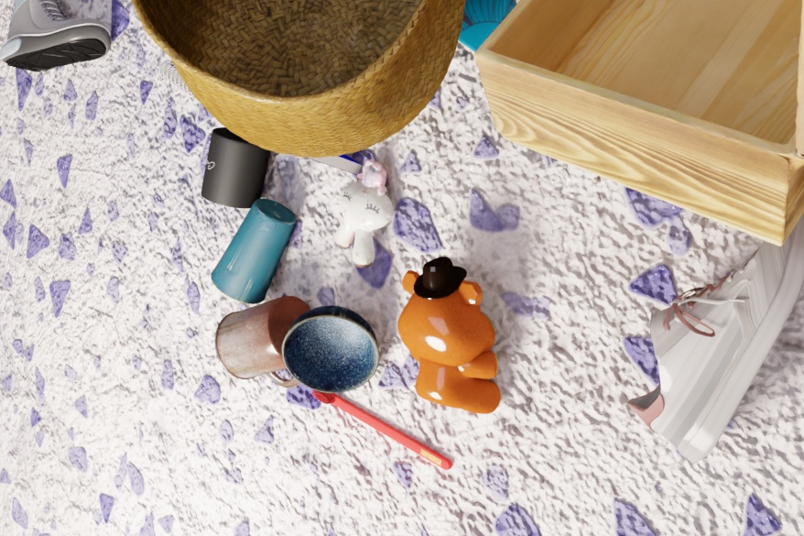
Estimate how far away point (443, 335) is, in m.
0.831
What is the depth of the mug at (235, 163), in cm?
110.8
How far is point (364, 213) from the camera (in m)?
0.963
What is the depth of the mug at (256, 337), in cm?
106.7
